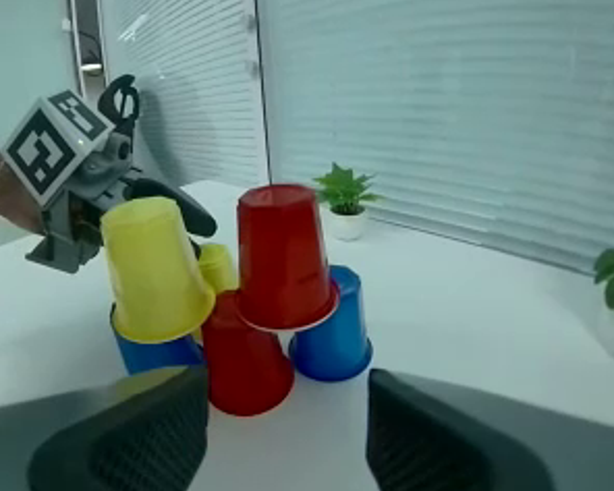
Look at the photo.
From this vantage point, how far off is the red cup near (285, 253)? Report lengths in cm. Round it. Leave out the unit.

17

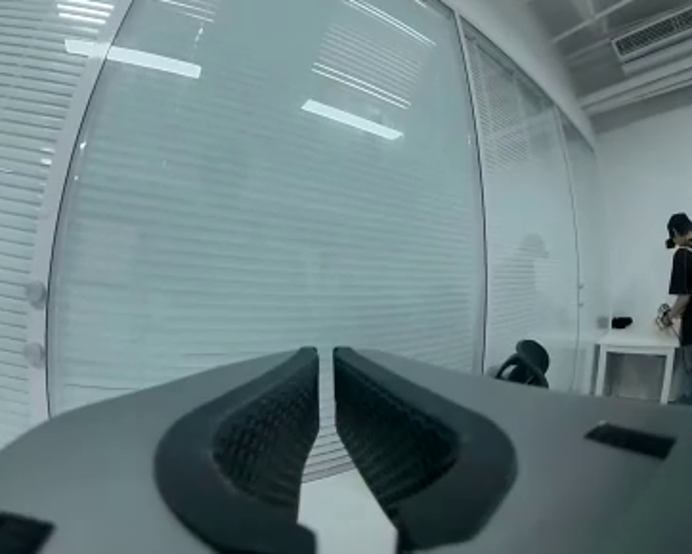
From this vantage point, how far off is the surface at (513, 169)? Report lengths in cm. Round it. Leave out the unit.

103

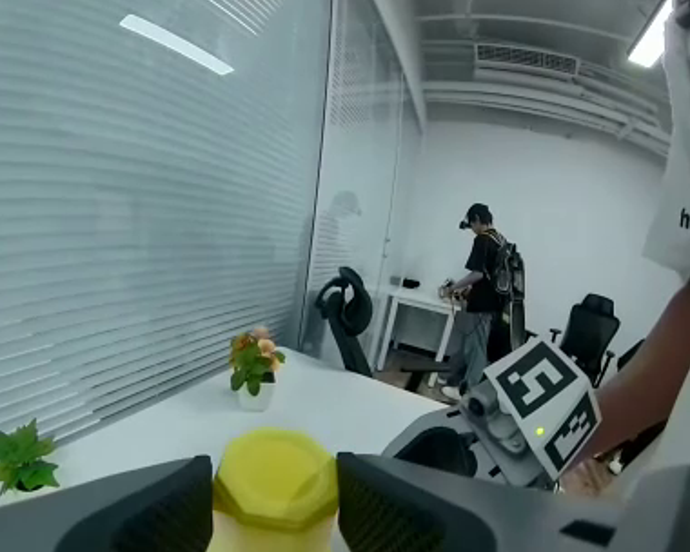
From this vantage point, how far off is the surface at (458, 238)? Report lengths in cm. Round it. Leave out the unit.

278

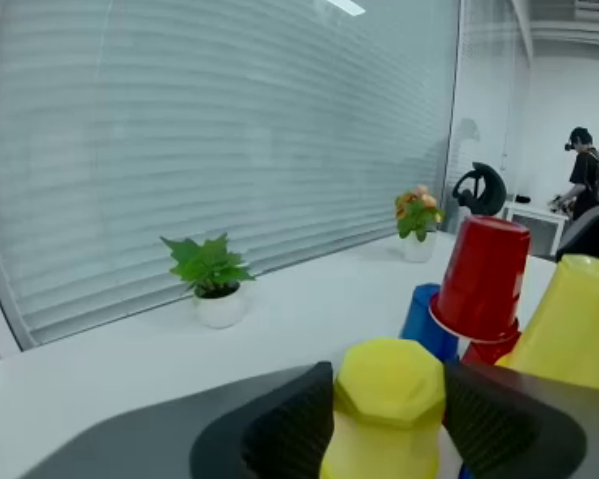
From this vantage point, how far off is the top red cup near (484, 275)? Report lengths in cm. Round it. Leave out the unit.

12

